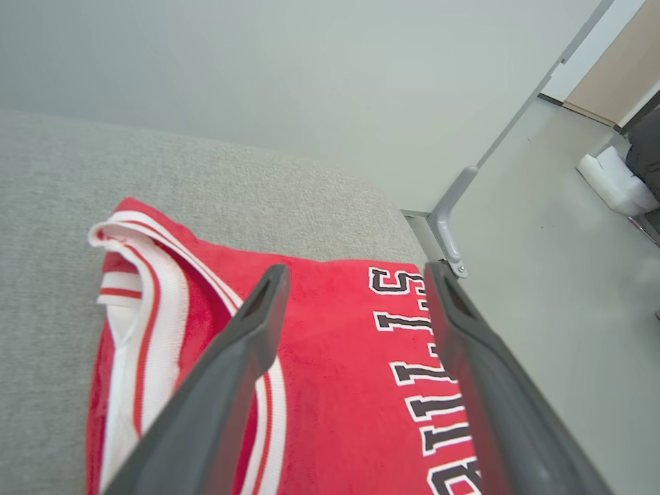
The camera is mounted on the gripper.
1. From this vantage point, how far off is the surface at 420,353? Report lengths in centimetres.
Approximately 18.9 cm.
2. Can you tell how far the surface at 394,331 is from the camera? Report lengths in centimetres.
The surface at 394,331 sits about 19.2 cm away.
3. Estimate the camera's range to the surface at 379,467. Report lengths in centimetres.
14.6 cm, roughly.
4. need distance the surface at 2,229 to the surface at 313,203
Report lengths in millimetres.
About 192 mm.
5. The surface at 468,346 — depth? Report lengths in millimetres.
Estimated at 76 mm.
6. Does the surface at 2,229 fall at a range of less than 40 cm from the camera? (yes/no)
yes
